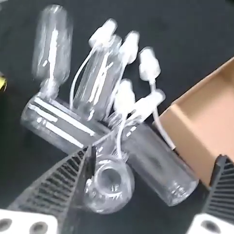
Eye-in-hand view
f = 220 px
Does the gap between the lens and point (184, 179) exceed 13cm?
Yep
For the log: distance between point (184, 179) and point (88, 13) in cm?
Roughly 24.3cm
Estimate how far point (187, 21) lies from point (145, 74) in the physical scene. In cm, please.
Roughly 13.0cm
